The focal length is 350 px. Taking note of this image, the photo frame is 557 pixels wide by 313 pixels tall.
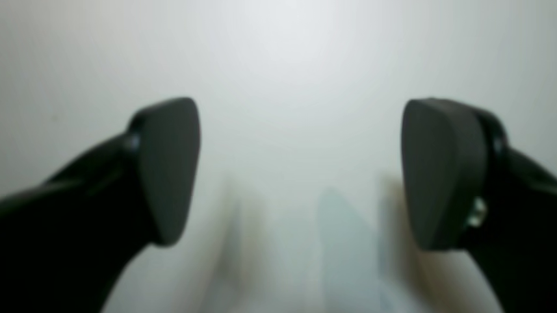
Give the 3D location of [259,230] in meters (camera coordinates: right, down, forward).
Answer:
(-0.010, 0.041, 0.201)

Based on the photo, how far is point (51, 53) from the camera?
22.8 cm

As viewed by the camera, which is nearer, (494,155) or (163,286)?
(494,155)

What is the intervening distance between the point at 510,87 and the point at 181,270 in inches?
8.14

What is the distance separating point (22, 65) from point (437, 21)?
0.252 meters

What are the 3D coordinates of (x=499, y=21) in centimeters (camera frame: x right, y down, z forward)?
(11.5, -7.0, 17.3)

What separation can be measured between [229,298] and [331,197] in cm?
8.2

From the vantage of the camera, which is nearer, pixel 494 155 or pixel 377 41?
pixel 494 155

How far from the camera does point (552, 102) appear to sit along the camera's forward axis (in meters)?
0.168

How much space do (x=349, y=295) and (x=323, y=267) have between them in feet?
0.067

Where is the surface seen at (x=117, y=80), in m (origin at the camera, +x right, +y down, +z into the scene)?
(-0.096, -0.046, 0.218)

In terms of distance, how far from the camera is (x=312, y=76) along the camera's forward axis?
194 mm

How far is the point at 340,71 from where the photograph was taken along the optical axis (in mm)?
191

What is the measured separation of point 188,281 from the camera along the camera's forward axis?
21.1 cm

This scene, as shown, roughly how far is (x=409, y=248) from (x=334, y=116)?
8.1 centimetres

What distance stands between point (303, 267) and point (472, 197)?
0.139m

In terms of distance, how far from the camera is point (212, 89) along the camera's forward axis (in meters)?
0.206

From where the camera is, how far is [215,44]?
0.674ft

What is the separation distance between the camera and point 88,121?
223mm

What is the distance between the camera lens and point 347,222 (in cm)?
19.1

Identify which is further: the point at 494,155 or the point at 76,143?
the point at 76,143
